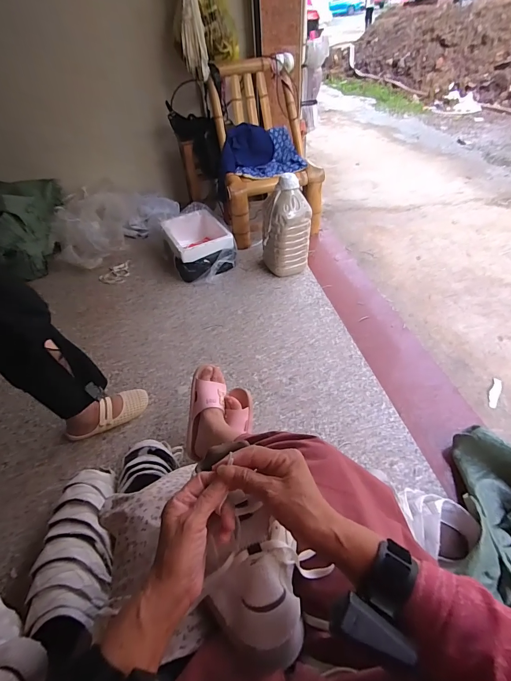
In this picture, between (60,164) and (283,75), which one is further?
(60,164)

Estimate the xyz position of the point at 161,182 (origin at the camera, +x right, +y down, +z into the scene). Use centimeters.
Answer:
(-58.0, -96.9, 204.2)

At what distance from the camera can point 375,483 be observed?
552 mm

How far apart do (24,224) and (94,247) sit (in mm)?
303

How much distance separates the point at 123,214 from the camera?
1.753 metres

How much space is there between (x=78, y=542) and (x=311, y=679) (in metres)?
0.566

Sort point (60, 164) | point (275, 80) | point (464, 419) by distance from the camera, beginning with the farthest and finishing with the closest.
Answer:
point (60, 164)
point (275, 80)
point (464, 419)

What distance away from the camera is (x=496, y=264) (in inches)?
63.99

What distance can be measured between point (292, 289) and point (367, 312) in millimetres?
327

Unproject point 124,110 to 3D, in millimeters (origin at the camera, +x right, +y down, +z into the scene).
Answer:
(-750, -1322, 1911)

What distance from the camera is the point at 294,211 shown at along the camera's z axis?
1.302 meters

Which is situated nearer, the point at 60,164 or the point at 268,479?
the point at 268,479

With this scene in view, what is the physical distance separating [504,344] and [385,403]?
24.09 inches

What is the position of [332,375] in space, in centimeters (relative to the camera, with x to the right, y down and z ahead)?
(25.2, 11.5, 109.0)

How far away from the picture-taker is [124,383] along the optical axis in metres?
1.099

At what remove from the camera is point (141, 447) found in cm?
86.7

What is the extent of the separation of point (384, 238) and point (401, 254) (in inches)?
5.76

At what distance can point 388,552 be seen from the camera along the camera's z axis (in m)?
0.304

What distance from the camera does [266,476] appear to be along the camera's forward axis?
13.76 inches

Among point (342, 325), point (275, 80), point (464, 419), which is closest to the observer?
point (464, 419)

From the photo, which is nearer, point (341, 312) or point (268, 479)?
point (268, 479)

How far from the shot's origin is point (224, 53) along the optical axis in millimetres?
1482

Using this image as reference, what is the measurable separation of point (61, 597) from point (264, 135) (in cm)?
180.4
